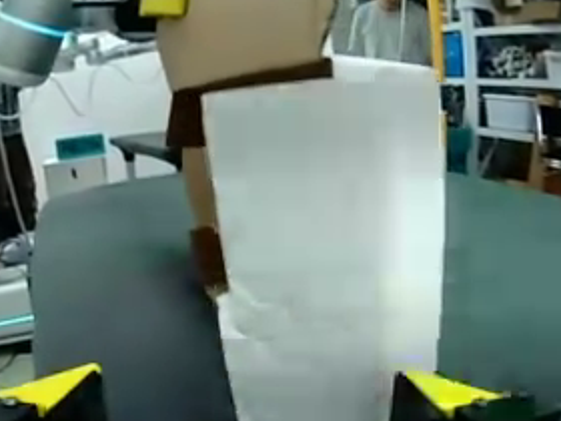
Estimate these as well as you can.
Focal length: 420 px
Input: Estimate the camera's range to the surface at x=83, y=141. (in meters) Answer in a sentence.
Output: The surface at x=83, y=141 sits 2.639 meters from the camera.
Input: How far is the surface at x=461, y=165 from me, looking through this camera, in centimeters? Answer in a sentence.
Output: The surface at x=461, y=165 appears at a camera distance of 286.4 centimeters.
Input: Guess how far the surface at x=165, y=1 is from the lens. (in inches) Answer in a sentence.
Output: The z-distance from the camera to the surface at x=165, y=1 is 9.0 inches.
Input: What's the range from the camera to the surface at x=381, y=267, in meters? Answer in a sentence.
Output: The distance from the camera to the surface at x=381, y=267 is 0.111 meters.
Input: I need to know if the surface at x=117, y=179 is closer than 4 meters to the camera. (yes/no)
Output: Yes.
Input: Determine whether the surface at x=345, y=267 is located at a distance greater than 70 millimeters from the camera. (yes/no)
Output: Yes.
